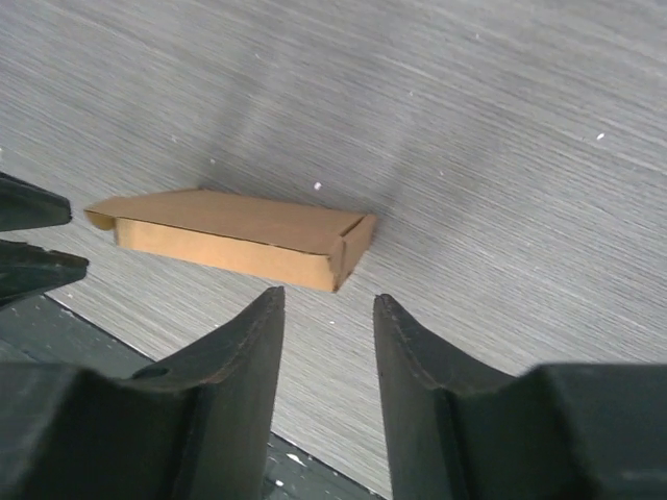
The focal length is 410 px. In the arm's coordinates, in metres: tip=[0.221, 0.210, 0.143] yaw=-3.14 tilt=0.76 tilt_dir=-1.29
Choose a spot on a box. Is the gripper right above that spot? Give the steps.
Box: pixel (304, 245)
Spot straight below the gripper: (380, 247)
Gap right in the picture ≈ -0.022 m
Gap up in the picture ≈ 0.013 m
Picture right, in the arm's axes = (cos(yaw), sin(yaw)) = (cos(-3.14), sin(-3.14)) = (-1.000, -0.002)
Picture up, in the arm's axes = (-sin(yaw), cos(yaw)) = (0.002, -1.000)
Move = gap right × picture right + gap up × picture up = -0.022 × (-1.000, -0.002) + 0.013 × (0.002, -1.000) = (0.022, -0.013) m
Target = tip + move = (0.221, 0.210) + (0.022, -0.013) = (0.243, 0.197) m
Distance to move = √(0.022² + (-0.013)²) = 0.026 m
Lined up (within 0.02 m)? 0.026 ≥ 0.02, so no
